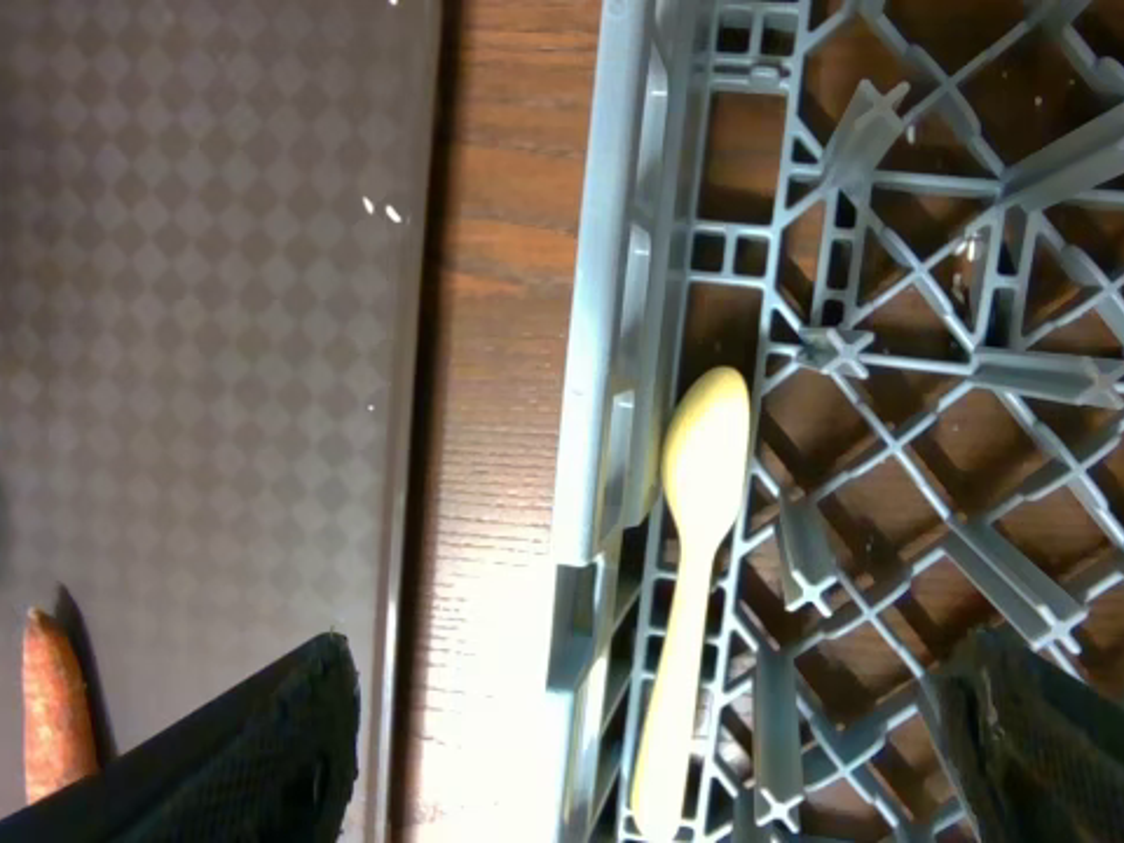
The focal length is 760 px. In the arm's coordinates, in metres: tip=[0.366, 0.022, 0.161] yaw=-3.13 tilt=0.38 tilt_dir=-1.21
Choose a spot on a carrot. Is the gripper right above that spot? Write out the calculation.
Carrot: pixel (57, 715)
Going straight down, the gripper lands at: (703, 504)
Gap right in the picture ≈ -0.252 m
Gap up in the picture ≈ -0.097 m
Picture right, in the arm's axes = (cos(yaw), sin(yaw)) = (cos(-3.13), sin(-3.13)) = (-1.000, -0.012)
Picture up, in the arm's axes = (-sin(yaw), cos(yaw)) = (0.012, -1.000)
Move = gap right × picture right + gap up × picture up = -0.252 × (-1.000, -0.012) + (-0.097) × (0.012, -1.000) = (0.251, 0.100) m
Target = tip + move = (0.366, 0.022) + (0.251, 0.100) = (0.617, 0.122) m
Length of the move = √(0.251² + 0.100²) = 0.270 m
Lined up (within 0.02 m)? 0.270 ≥ 0.02, so no
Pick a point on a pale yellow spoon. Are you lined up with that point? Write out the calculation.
Pale yellow spoon: pixel (708, 432)
Going straight down, the gripper lands at: (703, 504)
Gap right in the picture ≈ 0.001 m
Gap up in the picture ≈ 0.021 m
Picture right, in the arm's axes = (cos(yaw), sin(yaw)) = (cos(-3.13), sin(-3.13)) = (-1.000, -0.012)
Picture up, in the arm's axes = (-sin(yaw), cos(yaw)) = (0.012, -1.000)
Move = gap right × picture right + gap up × picture up = 0.001 × (-1.000, -0.012) + 0.021 × (0.012, -1.000) = (-0.001, -0.021) m
Target = tip + move = (0.366, 0.022) + (-0.001, -0.021) = (0.365, 0.001) m
Length of the move = √((-0.001)² + (-0.021)²) = 0.021 m
Lined up (within 0.02 m)? 0.021 ≥ 0.02, so no
